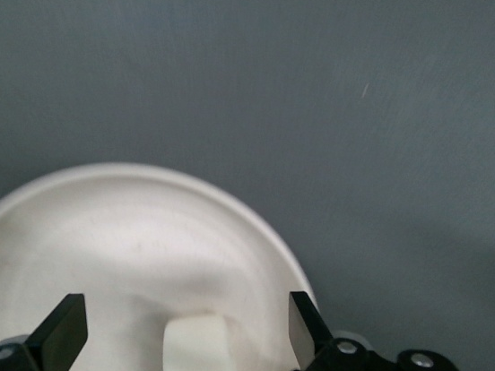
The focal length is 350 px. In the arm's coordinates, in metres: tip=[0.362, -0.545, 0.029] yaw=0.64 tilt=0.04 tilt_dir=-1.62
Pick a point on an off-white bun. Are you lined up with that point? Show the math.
Off-white bun: pixel (199, 355)
Where the gripper would land: (193, 289)
Gap right in the picture: about 0.004 m
Gap up in the picture: about -0.027 m
Picture right, in the arm's axes = (cos(yaw), sin(yaw)) = (cos(0.64), sin(0.64)) = (0.802, 0.597)
Picture up, in the arm's axes = (-sin(yaw), cos(yaw)) = (-0.597, 0.802)
Move = gap right * picture right + gap up * picture up = 0.004 * (0.802, 0.597) + (-0.027) * (-0.597, 0.802) = (0.019, -0.019) m
Target = tip + move = (0.362, -0.545) + (0.019, -0.019) = (0.381, -0.564) m
Distance to move = sqrt(0.019^2 + (-0.019)^2) = 0.027 m
Lined up (within 0.02 m)? 0.027 >= 0.02, so no
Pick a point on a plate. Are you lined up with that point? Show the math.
Plate: pixel (99, 234)
Where the gripper would land: (193, 289)
Gap right in the picture: about -0.051 m
Gap up in the picture: about 0.033 m
Picture right, in the arm's axes = (cos(yaw), sin(yaw)) = (cos(0.64), sin(0.64)) = (0.802, 0.597)
Picture up, in the arm's axes = (-sin(yaw), cos(yaw)) = (-0.597, 0.802)
Move = gap right * picture right + gap up * picture up = -0.051 * (0.802, 0.597) + 0.033 * (-0.597, 0.802) = (-0.061, -0.004) m
Target = tip + move = (0.362, -0.545) + (-0.061, -0.004) = (0.301, -0.549) m
Distance to move = sqrt((-0.061)^2 + (-0.004)^2) = 0.061 m
Lined up (within 0.02 m)? 0.061 >= 0.02, so no
